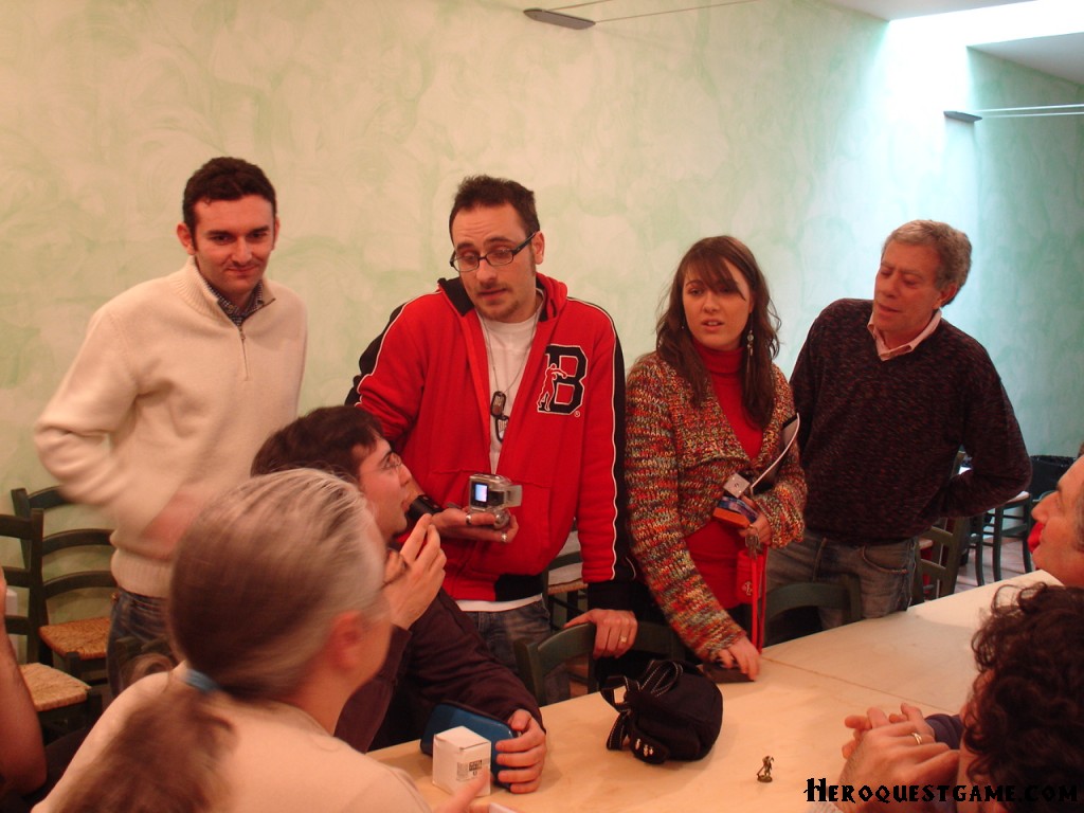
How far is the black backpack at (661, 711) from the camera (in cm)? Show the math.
Edges: (602, 696), (722, 697)
Real size ≈ 23.1 cm
Size in pixels = √((722 - 602)² + (697 - 696)²) = 120 px
Focal length ≈ 1010 px
Distance = focal length · real size / size in pixels = 1010 · 23.1 / 120 = 194.4 cm
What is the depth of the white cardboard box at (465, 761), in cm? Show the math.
Edges: (459, 726), (459, 791)
Real size ≈ 11.5 cm
Size in pixels = 791 - 726 = 65 px
Distance = focal length · real size / size in pixels = 1010 · 11.5 / 65 = 178.7 cm
